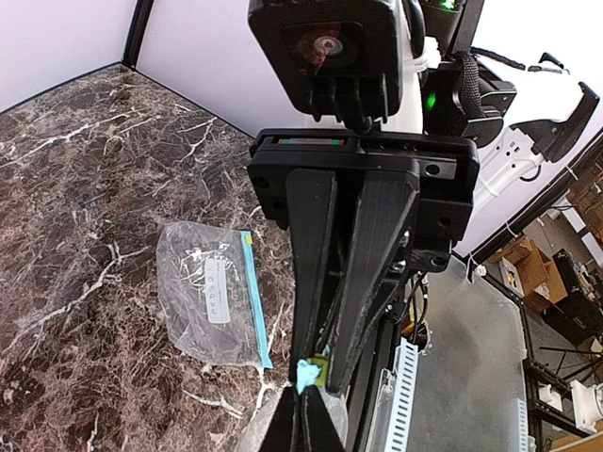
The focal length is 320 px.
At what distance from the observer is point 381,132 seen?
0.426ft

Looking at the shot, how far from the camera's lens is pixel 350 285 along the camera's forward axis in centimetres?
10.4

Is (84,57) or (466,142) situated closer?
(466,142)

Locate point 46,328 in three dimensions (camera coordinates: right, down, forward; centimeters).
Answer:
(-26.4, 10.8, 26.5)

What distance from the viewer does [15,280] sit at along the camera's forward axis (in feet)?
0.89

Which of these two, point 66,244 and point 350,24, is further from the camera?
point 66,244

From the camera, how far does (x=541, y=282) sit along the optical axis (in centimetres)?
244.8

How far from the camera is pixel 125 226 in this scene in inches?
15.46

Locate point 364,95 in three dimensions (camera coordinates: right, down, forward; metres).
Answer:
(0.021, -0.039, 0.089)

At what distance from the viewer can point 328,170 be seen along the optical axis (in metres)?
0.12

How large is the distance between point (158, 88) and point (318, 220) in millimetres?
667

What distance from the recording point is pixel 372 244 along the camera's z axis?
106 millimetres

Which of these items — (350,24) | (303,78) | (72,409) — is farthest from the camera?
(72,409)

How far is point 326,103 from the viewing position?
9.5 cm

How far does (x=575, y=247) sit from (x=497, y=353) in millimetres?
4046

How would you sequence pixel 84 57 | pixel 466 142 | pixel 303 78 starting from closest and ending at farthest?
pixel 303 78 < pixel 466 142 < pixel 84 57

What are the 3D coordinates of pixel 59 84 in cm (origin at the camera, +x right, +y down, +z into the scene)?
(-48.9, -30.0, 50.8)

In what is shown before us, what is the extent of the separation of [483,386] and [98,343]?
64.3cm

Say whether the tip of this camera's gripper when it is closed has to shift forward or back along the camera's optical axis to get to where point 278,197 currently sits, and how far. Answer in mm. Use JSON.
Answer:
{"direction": "forward", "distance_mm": 58}

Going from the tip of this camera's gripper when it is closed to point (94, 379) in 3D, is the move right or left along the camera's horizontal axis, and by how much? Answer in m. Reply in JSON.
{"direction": "left", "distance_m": 0.205}

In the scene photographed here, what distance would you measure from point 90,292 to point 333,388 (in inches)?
13.00

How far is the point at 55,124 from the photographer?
430mm

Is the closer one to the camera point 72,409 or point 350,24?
point 350,24

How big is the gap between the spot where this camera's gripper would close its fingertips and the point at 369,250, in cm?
5.3

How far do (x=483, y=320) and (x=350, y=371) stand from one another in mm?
692

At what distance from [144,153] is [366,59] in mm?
500

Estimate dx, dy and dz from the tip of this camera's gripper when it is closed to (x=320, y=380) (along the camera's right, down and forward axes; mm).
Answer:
(7, -4, 5)
